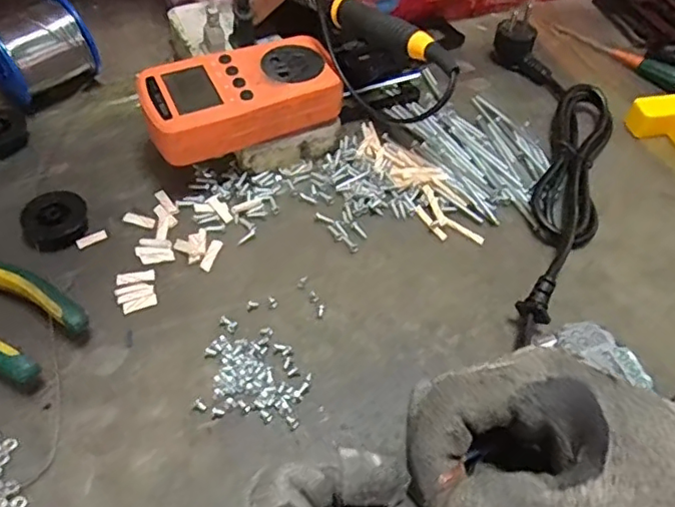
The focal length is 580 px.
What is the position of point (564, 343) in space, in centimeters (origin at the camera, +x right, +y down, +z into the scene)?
(13.4, 5.3, 34.6)

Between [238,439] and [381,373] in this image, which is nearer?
[238,439]

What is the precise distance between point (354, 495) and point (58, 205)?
273 millimetres

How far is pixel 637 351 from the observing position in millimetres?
346

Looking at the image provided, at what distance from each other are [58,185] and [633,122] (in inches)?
17.11

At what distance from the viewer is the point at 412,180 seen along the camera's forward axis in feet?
1.352

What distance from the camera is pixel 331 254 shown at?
0.378 m

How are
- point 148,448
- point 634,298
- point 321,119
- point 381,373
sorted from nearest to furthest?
point 148,448 → point 381,373 → point 634,298 → point 321,119

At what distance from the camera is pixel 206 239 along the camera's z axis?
37.6 centimetres

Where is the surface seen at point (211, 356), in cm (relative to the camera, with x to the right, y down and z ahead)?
(-7.1, 5.8, 32.9)

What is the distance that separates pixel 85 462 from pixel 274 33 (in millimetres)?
347

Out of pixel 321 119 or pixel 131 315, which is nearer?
pixel 131 315

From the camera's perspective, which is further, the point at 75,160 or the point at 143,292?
the point at 75,160

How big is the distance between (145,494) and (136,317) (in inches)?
4.05

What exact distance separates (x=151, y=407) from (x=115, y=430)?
2.1 cm

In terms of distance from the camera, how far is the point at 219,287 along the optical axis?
358mm

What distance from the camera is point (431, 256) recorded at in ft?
1.264

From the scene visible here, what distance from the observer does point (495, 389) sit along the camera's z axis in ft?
0.672

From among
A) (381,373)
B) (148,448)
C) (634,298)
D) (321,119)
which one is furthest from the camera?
(321,119)

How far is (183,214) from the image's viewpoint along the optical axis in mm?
387

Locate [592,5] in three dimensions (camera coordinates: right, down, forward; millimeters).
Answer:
(259, -252, 594)

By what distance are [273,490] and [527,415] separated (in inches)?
3.55

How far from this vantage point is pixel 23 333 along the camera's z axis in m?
0.337
